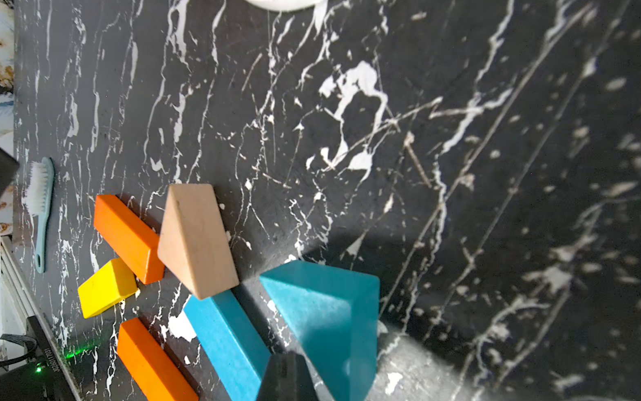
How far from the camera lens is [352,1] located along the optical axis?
0.380ft

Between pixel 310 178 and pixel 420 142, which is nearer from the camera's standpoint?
pixel 420 142

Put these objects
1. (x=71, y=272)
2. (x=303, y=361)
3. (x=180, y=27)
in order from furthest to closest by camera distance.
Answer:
(x=71, y=272) → (x=180, y=27) → (x=303, y=361)

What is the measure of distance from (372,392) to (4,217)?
694 millimetres

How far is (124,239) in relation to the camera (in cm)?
18.9

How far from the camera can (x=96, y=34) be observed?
22.3 cm

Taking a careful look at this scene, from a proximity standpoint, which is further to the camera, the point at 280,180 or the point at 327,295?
the point at 280,180

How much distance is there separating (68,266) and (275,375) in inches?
13.89

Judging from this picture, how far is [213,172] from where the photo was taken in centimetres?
15.9

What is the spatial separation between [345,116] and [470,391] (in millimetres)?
106

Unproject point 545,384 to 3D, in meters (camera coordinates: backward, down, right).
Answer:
(-0.091, 0.053, 0.069)

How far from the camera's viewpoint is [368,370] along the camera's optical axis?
0.104 m

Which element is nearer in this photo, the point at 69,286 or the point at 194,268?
the point at 194,268

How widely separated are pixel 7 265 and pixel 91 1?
51.8 cm

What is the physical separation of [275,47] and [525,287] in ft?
0.442

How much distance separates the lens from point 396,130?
11.0 centimetres

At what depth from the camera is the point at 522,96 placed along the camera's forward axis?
0.303 ft

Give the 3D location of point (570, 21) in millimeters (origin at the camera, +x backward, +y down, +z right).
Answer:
(-87, -46, 69)

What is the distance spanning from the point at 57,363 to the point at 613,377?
52.5 cm

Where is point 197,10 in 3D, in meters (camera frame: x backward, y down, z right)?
(-0.160, -0.105, -0.074)

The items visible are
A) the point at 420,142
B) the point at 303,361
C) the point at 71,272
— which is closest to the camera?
the point at 303,361

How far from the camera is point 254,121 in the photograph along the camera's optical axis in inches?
5.61

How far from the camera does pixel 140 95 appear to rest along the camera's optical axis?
0.194m
